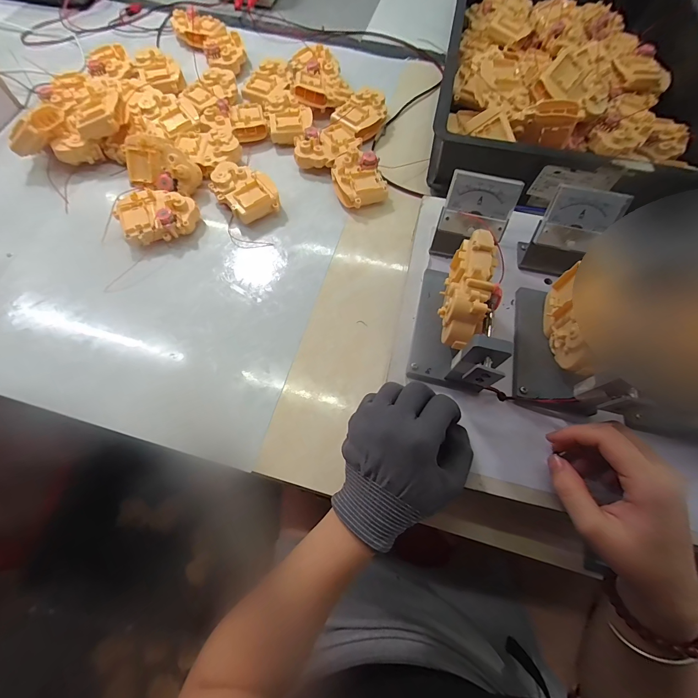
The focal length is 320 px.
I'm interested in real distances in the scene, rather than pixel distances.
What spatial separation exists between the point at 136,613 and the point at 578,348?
1.212m

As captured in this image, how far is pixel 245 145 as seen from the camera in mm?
520

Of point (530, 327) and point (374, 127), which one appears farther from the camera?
point (374, 127)

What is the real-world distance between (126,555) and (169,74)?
3.757 feet

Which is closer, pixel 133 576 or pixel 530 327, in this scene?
pixel 530 327

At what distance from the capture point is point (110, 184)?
48.4cm

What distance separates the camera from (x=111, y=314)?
0.410m

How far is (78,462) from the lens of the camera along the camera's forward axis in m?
0.876

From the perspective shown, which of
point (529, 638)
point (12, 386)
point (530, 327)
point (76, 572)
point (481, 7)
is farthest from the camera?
point (76, 572)

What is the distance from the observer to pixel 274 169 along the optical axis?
514mm

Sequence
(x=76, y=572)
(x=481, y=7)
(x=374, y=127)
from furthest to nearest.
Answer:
1. (x=76, y=572)
2. (x=481, y=7)
3. (x=374, y=127)

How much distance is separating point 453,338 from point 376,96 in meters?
0.480

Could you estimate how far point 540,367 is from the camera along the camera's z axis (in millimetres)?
302

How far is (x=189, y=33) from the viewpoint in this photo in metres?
0.607

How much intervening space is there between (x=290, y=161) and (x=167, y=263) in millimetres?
253

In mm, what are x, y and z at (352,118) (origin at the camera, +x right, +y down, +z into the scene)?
(6, -363, 510)

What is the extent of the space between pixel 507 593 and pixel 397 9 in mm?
1082

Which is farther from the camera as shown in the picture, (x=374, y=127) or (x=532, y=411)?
(x=374, y=127)

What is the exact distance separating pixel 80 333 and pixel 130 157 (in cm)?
25.0

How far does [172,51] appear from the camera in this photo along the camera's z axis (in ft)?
2.088

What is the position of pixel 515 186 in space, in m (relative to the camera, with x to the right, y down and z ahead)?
(0.152, -0.148, 0.296)

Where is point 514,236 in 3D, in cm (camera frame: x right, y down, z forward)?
(19.1, -12.9, 37.3)

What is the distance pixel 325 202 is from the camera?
0.478 meters
